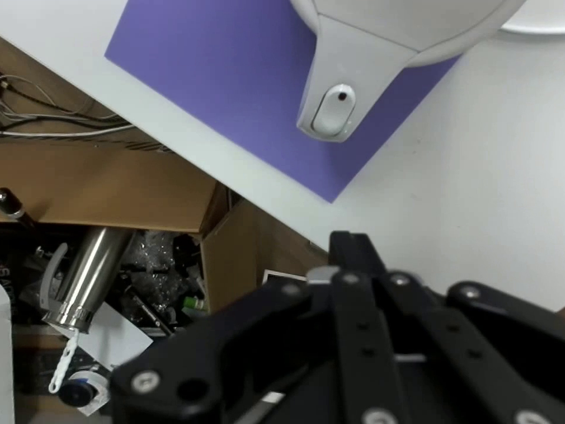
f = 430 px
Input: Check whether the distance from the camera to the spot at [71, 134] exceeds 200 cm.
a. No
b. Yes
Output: a
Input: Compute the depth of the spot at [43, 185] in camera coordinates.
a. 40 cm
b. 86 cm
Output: b
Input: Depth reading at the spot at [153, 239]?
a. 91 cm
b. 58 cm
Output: a
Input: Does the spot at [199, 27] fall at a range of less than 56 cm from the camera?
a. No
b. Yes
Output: b
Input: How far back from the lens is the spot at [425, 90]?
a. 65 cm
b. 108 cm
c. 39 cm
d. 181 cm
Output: c
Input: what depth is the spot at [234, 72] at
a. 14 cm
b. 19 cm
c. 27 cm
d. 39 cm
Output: d
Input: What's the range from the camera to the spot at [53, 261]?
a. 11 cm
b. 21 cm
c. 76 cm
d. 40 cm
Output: c
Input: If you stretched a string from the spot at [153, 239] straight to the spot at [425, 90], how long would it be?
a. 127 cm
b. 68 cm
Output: b
